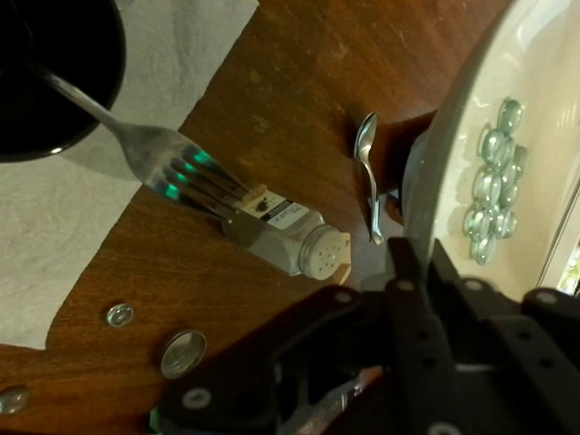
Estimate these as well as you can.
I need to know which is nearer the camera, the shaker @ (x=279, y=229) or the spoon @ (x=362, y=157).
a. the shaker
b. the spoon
a. the shaker
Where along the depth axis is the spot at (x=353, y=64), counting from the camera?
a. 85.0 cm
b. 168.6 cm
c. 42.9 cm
c. 42.9 cm
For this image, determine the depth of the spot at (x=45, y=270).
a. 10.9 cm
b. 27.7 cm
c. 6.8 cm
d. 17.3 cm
b. 27.7 cm
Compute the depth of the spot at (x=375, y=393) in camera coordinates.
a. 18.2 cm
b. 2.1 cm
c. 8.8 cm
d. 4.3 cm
c. 8.8 cm
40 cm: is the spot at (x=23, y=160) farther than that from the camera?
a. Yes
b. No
b. No
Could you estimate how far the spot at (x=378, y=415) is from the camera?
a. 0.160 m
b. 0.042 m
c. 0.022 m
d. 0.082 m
d. 0.082 m
